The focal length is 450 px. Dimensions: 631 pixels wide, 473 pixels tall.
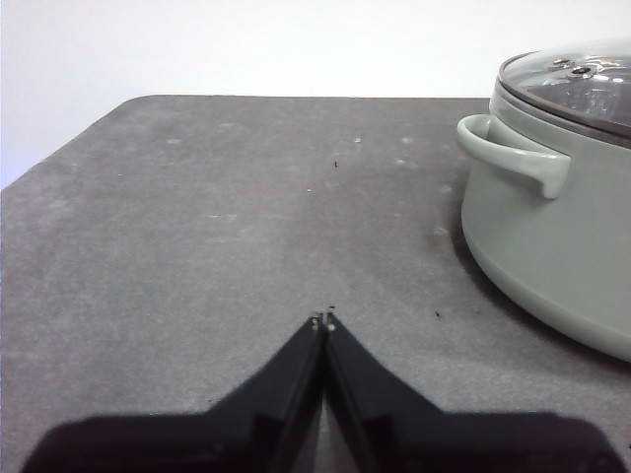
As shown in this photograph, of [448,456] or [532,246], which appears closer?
[448,456]

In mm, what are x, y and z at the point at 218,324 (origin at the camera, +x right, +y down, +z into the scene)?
(-69, 58, 296)

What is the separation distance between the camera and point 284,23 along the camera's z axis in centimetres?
69.8

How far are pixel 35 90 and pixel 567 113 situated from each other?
31.45 inches

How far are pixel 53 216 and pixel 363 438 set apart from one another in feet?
1.41

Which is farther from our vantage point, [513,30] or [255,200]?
[513,30]

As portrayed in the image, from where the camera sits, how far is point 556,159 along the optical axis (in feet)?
0.76

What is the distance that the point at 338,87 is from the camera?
75.1cm

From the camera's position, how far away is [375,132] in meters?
0.61

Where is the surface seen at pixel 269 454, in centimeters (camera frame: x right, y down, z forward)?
(-0.8, 3.1, 6.4)

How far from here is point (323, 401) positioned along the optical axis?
122 millimetres

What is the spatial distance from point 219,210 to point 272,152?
0.15 metres

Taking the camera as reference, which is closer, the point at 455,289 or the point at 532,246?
the point at 532,246

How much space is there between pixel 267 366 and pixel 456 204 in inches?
14.64

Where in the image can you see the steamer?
[562, 247]

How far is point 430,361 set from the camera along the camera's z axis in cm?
27.0

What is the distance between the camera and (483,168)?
29.9cm

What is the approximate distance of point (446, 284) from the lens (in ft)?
1.09
